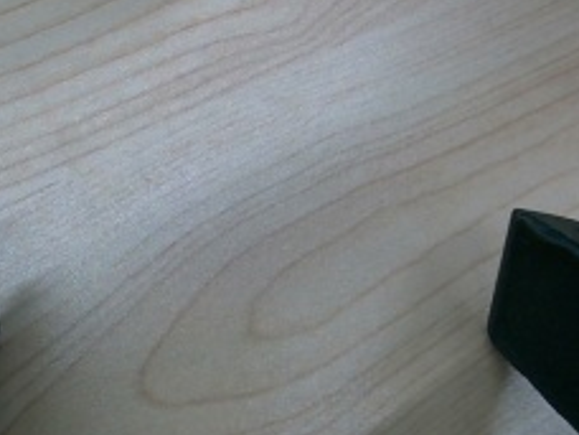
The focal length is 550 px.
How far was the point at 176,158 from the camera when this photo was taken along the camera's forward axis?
117mm

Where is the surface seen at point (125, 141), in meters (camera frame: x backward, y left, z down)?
(-0.117, 0.036, -0.017)

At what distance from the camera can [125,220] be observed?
0.110 meters

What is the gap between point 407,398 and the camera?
0.103 m

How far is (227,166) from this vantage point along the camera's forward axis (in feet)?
0.384

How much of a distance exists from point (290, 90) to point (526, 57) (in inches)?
2.19

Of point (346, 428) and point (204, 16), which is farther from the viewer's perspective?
point (204, 16)

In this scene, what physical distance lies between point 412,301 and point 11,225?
8.2 cm

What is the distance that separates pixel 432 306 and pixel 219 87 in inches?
2.55

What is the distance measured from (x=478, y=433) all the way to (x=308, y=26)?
0.094 meters

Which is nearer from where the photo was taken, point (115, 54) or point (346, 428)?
point (346, 428)

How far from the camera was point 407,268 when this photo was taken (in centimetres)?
11.4

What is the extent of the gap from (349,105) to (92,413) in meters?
0.084

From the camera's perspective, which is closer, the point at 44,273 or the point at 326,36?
the point at 44,273

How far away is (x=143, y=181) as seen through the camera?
0.375ft

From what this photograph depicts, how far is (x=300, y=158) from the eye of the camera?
0.394 feet

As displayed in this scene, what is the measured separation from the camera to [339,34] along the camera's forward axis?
0.443 feet

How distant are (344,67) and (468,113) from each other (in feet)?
0.095

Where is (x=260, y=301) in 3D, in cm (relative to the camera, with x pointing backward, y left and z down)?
(-10.7, 0.6, 1.6)

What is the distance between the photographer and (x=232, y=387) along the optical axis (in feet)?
0.325

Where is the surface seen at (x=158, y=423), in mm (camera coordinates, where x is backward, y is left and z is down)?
(-94, 23, 37)
